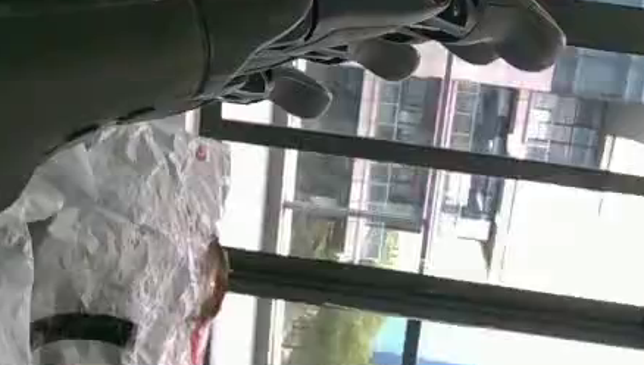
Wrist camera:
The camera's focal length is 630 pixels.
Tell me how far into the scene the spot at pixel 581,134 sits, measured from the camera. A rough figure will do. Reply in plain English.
Looking through the camera, the spot at pixel 581,134 is about 199 cm away.
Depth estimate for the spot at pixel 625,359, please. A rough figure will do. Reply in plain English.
The z-distance from the camera to the spot at pixel 625,359 is 206 cm.
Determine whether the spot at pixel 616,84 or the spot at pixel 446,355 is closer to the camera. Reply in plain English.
In this photo, of the spot at pixel 616,84 and the spot at pixel 446,355, the one closer to the camera is the spot at pixel 616,84.
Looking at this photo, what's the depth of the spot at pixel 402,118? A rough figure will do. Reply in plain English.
The depth of the spot at pixel 402,118 is 214 cm.
